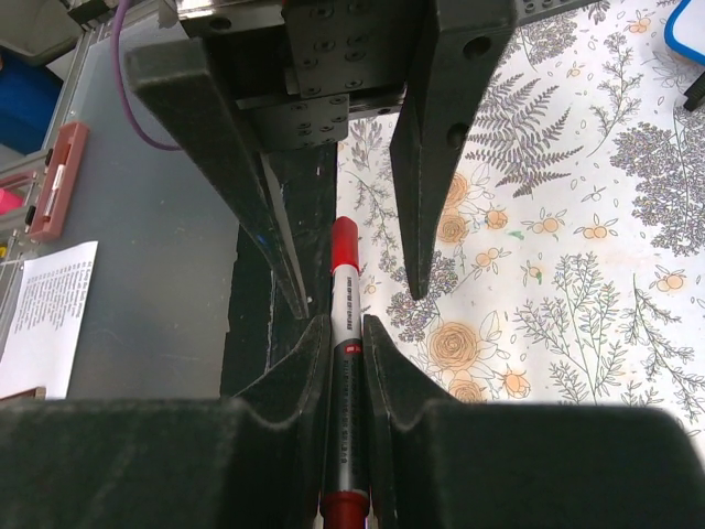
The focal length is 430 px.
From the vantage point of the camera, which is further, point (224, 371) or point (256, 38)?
point (224, 371)

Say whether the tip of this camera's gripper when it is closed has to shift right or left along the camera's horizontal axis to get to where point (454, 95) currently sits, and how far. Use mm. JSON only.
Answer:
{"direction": "right", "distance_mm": 32}

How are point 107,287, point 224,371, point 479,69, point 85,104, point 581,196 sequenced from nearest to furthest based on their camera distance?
point 479,69 → point 581,196 → point 224,371 → point 107,287 → point 85,104

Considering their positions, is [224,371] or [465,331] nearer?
[465,331]

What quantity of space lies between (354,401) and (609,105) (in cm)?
38.6

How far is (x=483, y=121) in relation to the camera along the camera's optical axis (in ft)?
1.367

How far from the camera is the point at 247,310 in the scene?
17.66 inches

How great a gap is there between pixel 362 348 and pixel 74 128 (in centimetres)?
77.1

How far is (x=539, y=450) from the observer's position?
32 millimetres

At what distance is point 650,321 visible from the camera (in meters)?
0.303

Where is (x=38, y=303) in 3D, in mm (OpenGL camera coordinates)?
(-439, -48, -596)

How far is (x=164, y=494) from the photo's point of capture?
0.030m

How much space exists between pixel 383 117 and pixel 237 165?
358 millimetres

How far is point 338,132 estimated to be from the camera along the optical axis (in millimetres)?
189

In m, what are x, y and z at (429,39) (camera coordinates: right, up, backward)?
(0.021, 0.063, -0.117)

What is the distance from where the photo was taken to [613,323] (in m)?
0.312

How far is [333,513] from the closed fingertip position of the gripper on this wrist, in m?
0.066

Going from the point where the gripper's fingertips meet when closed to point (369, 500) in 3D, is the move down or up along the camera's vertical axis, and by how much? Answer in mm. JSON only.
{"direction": "down", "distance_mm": 33}

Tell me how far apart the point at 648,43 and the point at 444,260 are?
0.263m

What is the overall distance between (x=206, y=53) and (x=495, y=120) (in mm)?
359

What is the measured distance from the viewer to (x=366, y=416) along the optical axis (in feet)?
0.359

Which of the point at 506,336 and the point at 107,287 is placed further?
the point at 107,287

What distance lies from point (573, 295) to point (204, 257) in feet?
1.259

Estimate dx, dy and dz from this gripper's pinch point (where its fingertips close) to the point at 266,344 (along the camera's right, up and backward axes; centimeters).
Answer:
(-8.4, -5.5, -27.6)

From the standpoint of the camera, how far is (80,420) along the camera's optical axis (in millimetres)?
34

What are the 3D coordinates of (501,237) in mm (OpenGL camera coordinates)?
(127, 27, -368)

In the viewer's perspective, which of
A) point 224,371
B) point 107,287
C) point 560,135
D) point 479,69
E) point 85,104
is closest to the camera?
point 479,69
